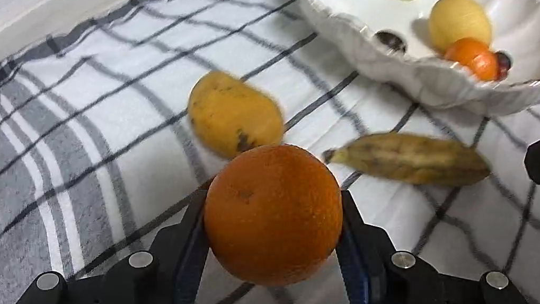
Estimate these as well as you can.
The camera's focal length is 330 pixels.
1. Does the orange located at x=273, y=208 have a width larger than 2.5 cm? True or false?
true
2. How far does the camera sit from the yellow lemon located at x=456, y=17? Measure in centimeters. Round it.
Roughly 23 cm from the viewpoint.
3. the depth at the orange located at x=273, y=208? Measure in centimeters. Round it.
Somewhere near 9 cm.
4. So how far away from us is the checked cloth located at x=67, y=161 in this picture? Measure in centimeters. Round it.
It's roughly 20 cm from the lens.
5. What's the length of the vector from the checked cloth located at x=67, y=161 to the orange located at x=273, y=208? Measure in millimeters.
~184 mm
